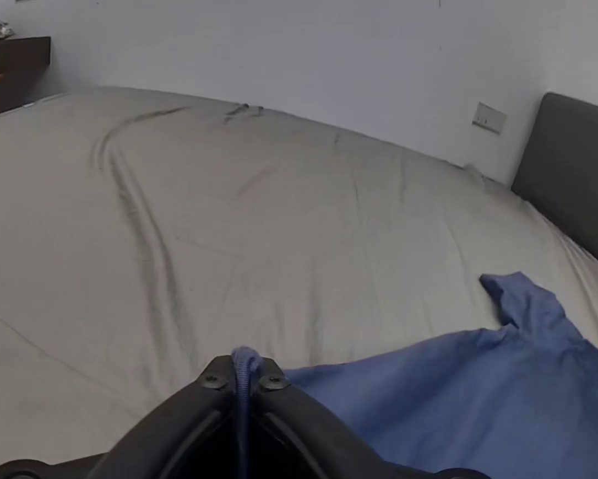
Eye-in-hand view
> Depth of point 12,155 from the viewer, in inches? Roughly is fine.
About 16 inches
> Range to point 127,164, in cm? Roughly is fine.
About 49 centimetres
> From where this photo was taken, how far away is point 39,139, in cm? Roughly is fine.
About 50 centimetres
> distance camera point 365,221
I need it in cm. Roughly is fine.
About 54 centimetres
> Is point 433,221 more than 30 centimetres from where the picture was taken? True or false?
True
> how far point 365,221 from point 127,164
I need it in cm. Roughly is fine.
About 44 centimetres
